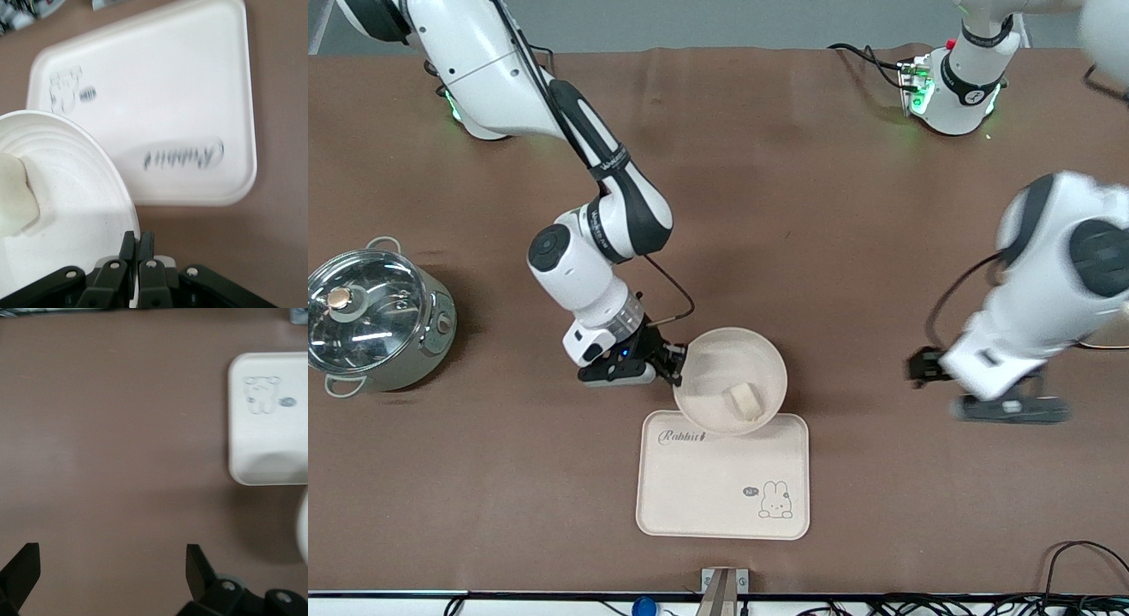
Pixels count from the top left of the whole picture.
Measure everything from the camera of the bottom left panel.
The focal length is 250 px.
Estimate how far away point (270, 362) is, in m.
0.417
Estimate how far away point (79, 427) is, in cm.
42.5
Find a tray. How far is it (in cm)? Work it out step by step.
Position in the image: (280, 436)
Edges: (279, 352), (279, 484)
Span in the image = 484 - 352 = 132 px
Actual span ≈ 22.4 cm
Distance from the camera = focal length · actual span / span in the image = 250 · 22.4 / 132 = 42.4 cm
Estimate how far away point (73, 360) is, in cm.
42.1
